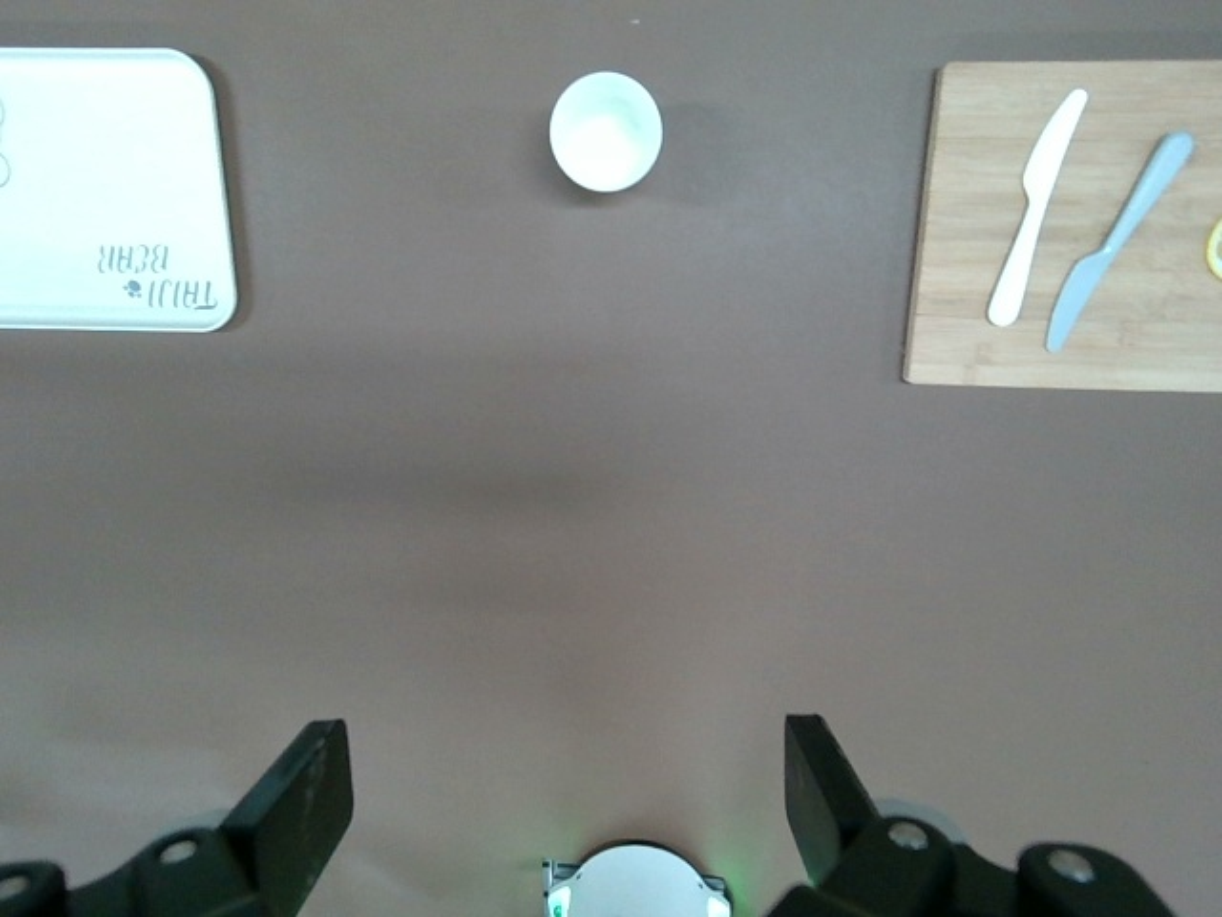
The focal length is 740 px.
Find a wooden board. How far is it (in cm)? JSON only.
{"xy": [1068, 230], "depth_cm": 56.0}
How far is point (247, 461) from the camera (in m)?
0.668
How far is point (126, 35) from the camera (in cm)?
58.2
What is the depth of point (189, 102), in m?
0.589
